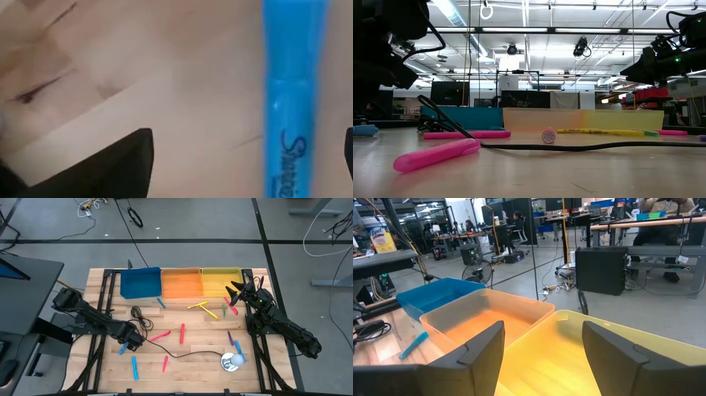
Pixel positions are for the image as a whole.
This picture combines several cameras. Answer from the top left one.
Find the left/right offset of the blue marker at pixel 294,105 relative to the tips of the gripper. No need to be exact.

1 centimeter to the right or so.

